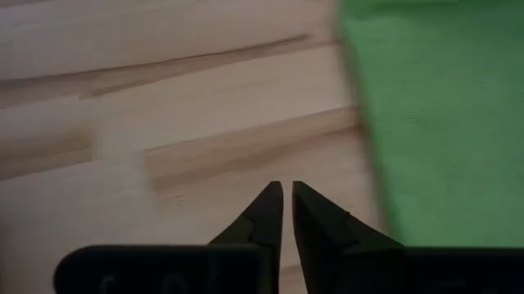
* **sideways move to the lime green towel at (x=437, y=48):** right: 11cm
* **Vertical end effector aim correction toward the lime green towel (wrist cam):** up
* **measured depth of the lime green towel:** 18cm
